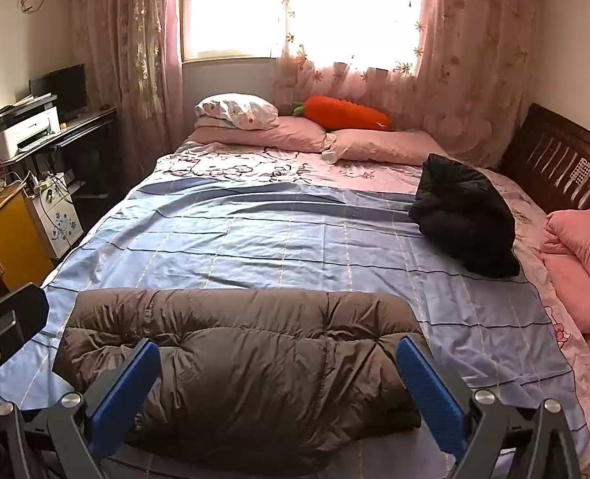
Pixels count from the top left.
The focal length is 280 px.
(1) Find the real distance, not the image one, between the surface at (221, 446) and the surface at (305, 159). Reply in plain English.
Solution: They're about 114.0 centimetres apart.
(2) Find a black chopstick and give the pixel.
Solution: I can't tell, because I don't see any black chopstick.
